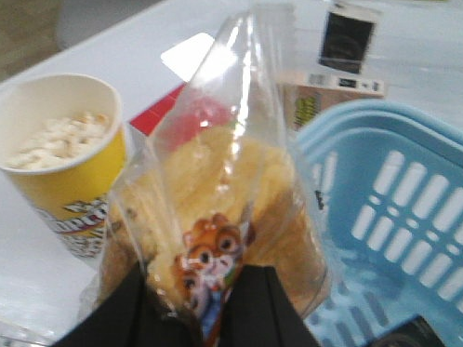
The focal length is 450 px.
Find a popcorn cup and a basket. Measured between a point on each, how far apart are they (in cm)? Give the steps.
Popcorn cup: pixel (68, 191), depth: about 38.5 cm
Basket: pixel (411, 188), depth: about 37.8 cm
Gap across the image: about 28.6 cm
Depth gap = 38.5 - 37.8 = 0.7 cm
Straight-line distance = sqrt(gap across the image^2 + depth gap^2) = sqrt(28.6^2 + 0.7^2) = 28.6 cm
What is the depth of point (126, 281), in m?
0.099
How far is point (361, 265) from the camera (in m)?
0.469
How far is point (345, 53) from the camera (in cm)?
53.0
